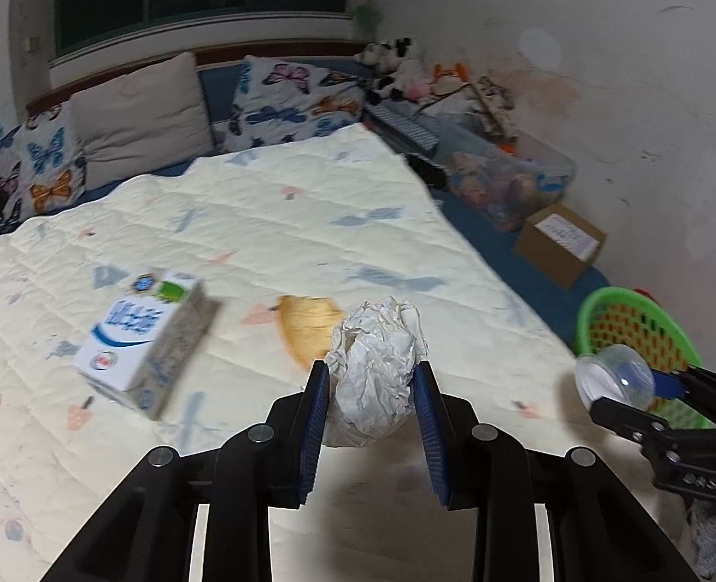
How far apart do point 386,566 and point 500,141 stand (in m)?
1.26

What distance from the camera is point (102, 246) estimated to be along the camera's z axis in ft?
1.03

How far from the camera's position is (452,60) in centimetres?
119.8

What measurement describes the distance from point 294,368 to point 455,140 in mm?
991

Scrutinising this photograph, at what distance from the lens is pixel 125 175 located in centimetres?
107.7

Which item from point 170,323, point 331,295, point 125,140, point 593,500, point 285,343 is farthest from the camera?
point 125,140

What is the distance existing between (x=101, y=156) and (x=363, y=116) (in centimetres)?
122.7

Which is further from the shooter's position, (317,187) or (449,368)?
(317,187)

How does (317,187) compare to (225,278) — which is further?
(317,187)

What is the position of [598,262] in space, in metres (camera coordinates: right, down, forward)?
(0.784, -0.092, 0.897)

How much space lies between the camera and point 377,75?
1424mm

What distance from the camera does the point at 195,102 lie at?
1136 millimetres

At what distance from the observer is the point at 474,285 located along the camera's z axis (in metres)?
0.32

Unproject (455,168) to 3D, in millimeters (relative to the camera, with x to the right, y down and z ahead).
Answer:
(319, -404, 1030)

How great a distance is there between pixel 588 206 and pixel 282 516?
114.3 cm

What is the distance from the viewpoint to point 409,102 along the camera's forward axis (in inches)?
51.11

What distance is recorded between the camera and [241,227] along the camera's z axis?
1.160 feet

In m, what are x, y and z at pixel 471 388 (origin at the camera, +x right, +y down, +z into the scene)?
(0.085, 0.074, 0.237)

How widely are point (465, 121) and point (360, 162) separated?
83.6cm

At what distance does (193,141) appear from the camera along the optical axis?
46.68 inches

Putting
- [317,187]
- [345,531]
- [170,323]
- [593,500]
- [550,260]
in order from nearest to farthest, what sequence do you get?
[593,500] < [345,531] < [170,323] < [317,187] < [550,260]

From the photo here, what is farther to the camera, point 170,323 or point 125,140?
point 125,140

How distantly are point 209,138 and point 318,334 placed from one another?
1369 millimetres
